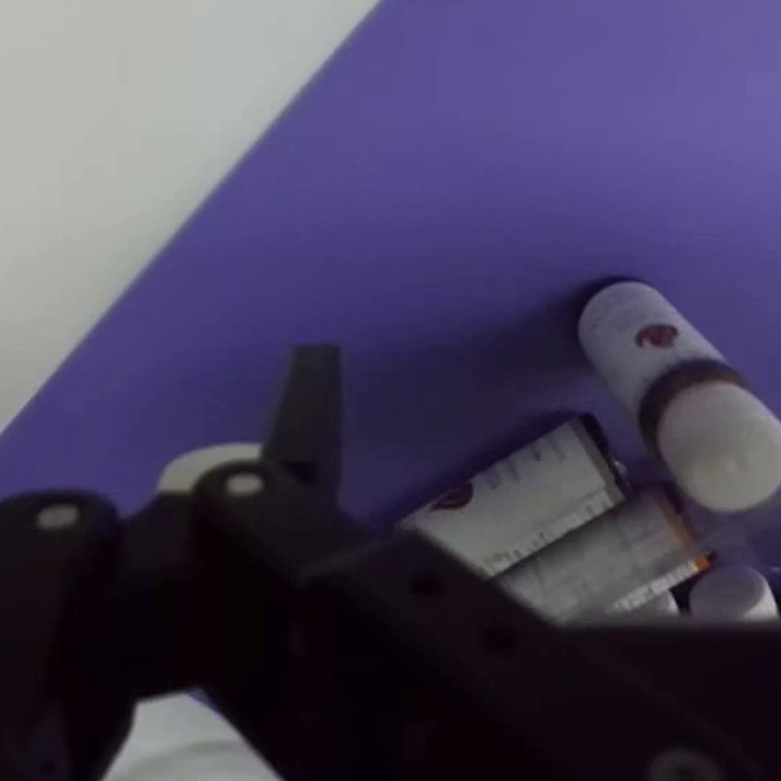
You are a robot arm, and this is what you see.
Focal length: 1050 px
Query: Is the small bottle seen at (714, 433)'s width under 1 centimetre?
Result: No.
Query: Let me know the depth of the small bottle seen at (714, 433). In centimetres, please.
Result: ~19.3 centimetres.
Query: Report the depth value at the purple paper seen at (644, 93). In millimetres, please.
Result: ~249 millimetres.
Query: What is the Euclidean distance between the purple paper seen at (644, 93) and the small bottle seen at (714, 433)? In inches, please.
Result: ~3.6 inches.
